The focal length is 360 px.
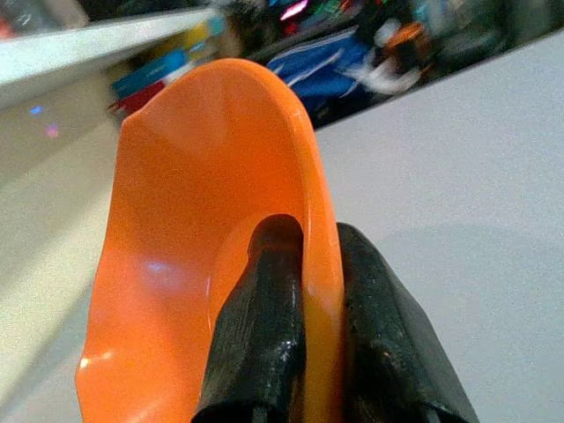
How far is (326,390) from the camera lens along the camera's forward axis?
2.33 inches

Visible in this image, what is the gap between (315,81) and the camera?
0.711m

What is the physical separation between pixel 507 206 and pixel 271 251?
11.36 inches

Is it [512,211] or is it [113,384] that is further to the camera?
[512,211]

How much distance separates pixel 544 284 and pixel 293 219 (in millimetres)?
218

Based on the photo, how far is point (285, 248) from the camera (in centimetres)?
7.2

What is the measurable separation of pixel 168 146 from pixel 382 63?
702 millimetres

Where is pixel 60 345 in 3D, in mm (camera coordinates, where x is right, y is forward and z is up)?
(-279, 450, -175)

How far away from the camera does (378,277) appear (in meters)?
0.064

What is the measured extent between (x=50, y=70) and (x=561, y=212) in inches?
20.42

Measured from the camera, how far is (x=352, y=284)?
0.064 metres

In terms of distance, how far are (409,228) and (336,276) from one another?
281 millimetres

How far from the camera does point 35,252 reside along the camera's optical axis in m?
0.502

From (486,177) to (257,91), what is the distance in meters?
0.313

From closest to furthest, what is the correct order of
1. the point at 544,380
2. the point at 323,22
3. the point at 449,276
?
the point at 544,380 → the point at 449,276 → the point at 323,22

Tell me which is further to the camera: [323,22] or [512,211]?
[323,22]

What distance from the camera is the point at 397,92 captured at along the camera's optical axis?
2.258ft

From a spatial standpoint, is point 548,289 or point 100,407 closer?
point 100,407

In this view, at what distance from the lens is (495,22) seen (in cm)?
88.5

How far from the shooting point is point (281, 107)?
0.271 feet

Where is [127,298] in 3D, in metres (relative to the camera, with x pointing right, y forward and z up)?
(-0.087, 0.202, -0.051)

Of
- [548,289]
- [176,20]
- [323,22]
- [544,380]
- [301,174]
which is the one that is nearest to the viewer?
[301,174]

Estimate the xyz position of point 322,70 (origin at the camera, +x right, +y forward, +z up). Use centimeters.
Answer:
(8.2, 70.7, 27.2)
